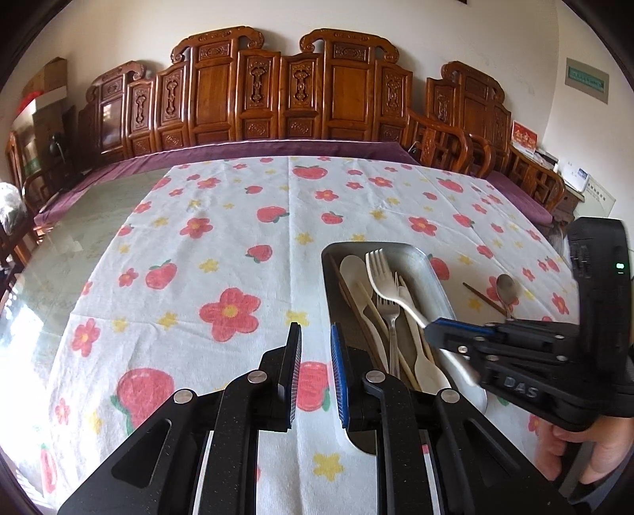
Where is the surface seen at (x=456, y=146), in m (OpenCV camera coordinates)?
(0.536, -0.473, 0.735)

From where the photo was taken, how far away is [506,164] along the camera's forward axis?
3.769 feet

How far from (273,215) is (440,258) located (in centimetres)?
27.4

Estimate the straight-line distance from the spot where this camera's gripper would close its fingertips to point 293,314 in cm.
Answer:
13.0

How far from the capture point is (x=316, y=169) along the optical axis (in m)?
0.535

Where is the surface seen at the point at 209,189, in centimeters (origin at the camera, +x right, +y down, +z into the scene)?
(-22.2, -16.5, 45.0)

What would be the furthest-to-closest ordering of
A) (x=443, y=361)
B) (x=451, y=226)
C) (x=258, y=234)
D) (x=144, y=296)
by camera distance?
1. (x=451, y=226)
2. (x=258, y=234)
3. (x=144, y=296)
4. (x=443, y=361)

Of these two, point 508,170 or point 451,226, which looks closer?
point 451,226

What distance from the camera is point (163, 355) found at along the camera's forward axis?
0.206 metres

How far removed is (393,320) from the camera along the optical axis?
0.820ft

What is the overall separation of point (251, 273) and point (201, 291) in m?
0.066

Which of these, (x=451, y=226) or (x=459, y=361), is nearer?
(x=459, y=361)

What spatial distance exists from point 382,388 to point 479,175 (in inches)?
39.56

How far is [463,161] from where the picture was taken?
2.272 feet

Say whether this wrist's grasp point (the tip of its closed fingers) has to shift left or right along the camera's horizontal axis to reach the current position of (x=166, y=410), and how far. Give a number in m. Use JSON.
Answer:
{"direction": "left", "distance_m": 0.046}

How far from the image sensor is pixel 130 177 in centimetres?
52.7

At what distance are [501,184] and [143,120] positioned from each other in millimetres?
1972

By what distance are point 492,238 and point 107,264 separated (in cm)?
70.9

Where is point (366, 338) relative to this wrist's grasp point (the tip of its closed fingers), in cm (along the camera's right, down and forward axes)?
(4.6, 2.9, 8.5)

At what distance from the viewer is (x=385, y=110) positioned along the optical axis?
1046 mm

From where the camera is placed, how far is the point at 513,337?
0.136 m

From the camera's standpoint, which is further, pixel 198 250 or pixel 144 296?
pixel 198 250

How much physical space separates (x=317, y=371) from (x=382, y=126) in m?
1.272

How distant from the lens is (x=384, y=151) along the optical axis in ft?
3.323

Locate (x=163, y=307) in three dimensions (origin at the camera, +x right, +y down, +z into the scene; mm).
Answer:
(-183, 45, 247)

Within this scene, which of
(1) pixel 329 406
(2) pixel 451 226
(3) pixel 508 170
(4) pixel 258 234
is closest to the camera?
(1) pixel 329 406

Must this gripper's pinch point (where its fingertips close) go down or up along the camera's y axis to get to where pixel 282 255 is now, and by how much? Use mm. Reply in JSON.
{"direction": "up", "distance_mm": 54}
